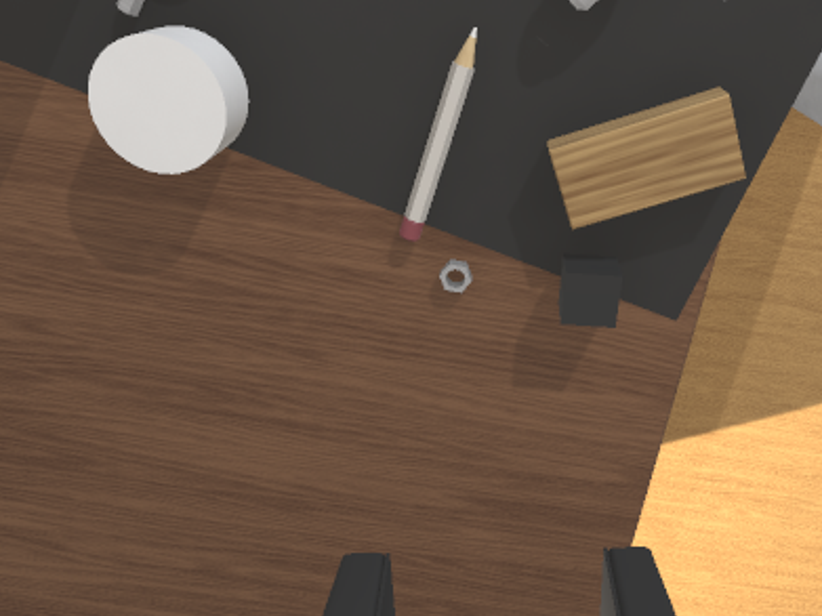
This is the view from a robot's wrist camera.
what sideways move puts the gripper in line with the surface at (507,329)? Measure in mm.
Right 8 millimetres
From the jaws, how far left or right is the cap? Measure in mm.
Left 125 millimetres
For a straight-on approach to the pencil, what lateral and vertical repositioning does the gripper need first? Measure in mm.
Left 20 millimetres, then up 13 millimetres
